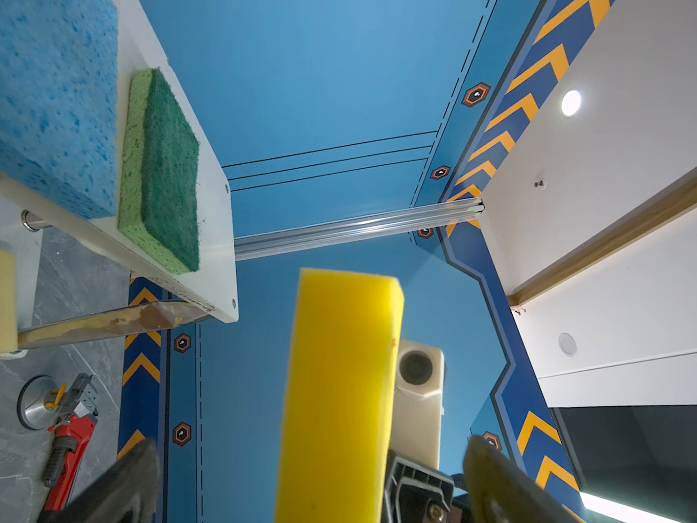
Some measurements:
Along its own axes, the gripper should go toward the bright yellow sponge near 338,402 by 0.3 inches to the right and 0.8 inches up.
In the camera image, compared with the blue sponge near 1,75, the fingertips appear lower.
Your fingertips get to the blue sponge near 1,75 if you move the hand 3.9 inches to the left, 3.8 inches up and 2.2 inches forward.
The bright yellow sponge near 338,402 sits 3.3 inches from the camera.
